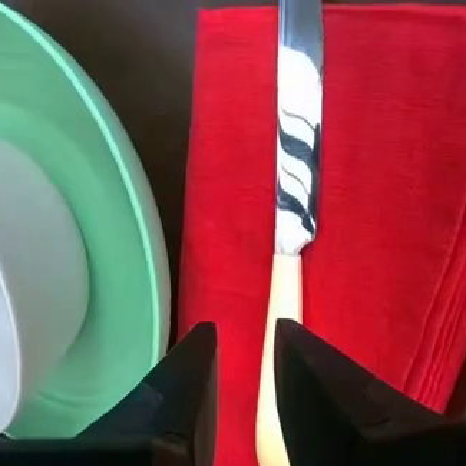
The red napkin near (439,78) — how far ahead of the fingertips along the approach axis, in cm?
About 4.9 cm along the axis.
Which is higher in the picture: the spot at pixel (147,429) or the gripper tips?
In the picture, the gripper tips appear higher than the spot at pixel (147,429).
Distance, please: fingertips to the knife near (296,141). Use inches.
Looks like 3.2 in.
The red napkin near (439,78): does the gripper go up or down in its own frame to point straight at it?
Move the gripper up.
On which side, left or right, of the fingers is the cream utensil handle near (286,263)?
For the cream utensil handle near (286,263), it's right.
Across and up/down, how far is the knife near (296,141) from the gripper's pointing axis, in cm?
Go 2.3 cm to the right and 3.7 cm up.
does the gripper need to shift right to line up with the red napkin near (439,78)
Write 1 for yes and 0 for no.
1
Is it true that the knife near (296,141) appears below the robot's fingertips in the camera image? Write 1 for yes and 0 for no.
0.
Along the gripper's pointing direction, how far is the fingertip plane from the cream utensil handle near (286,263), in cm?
The cream utensil handle near (286,263): 7.7 cm.
